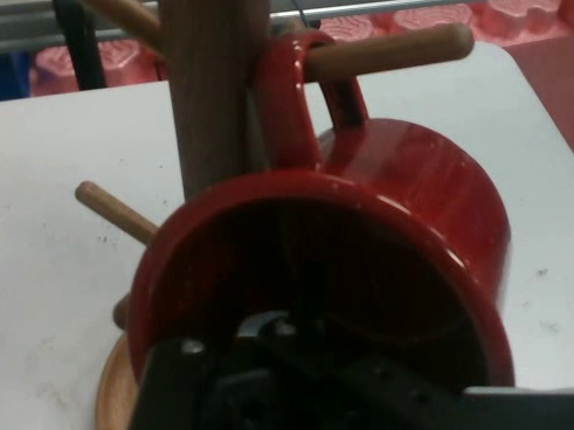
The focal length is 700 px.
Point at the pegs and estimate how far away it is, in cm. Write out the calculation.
Position in the image: (391, 54)
Endpoints: (306, 65), (473, 39)
Size in the image = √((473 - 306)² + (65 - 39)²) = 169 px
Real size ≈ 4.5 cm
Depth = focal length · real size / size in the image = 700 · 4.5 / 169 = 18.6 cm
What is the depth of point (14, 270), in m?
0.433
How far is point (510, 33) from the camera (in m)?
1.015
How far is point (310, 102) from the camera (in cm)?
55.7
